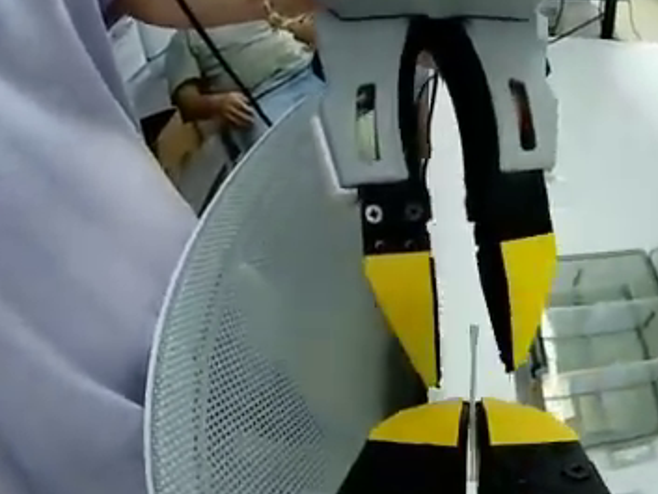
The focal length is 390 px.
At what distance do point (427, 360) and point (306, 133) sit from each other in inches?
10.17

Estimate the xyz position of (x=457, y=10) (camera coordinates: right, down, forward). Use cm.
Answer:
(3.9, -8.2, 11.2)

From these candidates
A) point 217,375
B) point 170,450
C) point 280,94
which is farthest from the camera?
point 280,94

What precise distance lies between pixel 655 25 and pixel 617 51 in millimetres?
3084

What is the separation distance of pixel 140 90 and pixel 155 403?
1.603 m

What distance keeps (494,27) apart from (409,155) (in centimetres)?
5.9

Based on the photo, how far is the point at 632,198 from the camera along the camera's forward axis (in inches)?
13.45

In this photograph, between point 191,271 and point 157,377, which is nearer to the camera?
point 157,377

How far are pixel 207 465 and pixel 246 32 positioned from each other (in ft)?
4.241

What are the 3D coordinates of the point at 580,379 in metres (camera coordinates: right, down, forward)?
(0.165, 0.096, 0.218)

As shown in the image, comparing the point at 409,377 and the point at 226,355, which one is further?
the point at 409,377

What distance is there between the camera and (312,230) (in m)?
0.324

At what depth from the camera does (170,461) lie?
0.160m

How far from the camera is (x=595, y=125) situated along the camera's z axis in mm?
435

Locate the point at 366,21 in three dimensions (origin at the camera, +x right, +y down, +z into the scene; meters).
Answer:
(0.008, -0.077, 0.120)

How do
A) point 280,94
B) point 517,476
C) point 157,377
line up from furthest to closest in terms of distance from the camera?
point 280,94 → point 157,377 → point 517,476

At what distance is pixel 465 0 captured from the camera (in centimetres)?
10.5

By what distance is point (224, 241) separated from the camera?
262 millimetres

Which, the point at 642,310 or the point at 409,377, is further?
the point at 409,377

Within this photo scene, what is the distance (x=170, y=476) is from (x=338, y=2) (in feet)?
0.675

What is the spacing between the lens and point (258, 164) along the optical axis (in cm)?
29.8

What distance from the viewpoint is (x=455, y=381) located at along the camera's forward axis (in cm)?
28.9

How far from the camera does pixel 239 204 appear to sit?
279 mm
